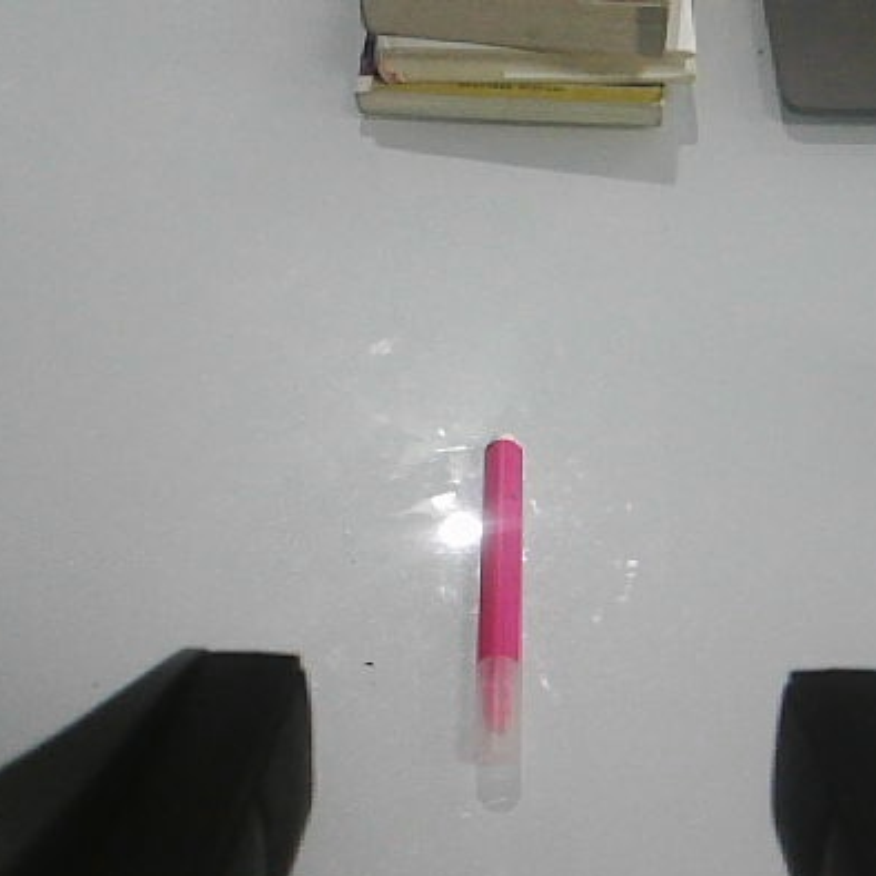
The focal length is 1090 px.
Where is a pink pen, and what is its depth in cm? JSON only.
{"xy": [501, 543], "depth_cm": 41.1}
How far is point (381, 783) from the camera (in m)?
0.372
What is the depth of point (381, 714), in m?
0.384
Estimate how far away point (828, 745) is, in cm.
9.7
